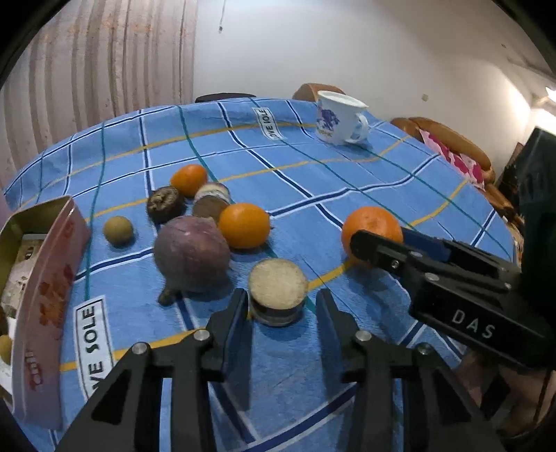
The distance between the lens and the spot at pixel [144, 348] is 6.2cm.
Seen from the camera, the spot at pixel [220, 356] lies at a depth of 6.7cm.
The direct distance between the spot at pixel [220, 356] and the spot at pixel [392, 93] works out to 287.2cm.
